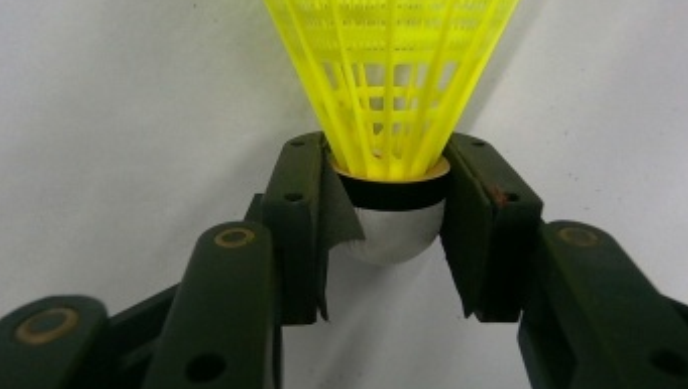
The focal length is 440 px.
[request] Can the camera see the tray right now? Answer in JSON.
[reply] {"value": false}
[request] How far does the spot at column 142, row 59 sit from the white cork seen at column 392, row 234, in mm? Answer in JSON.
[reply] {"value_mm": 69}
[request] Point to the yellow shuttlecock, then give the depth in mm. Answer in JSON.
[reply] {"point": [392, 67], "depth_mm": 65}
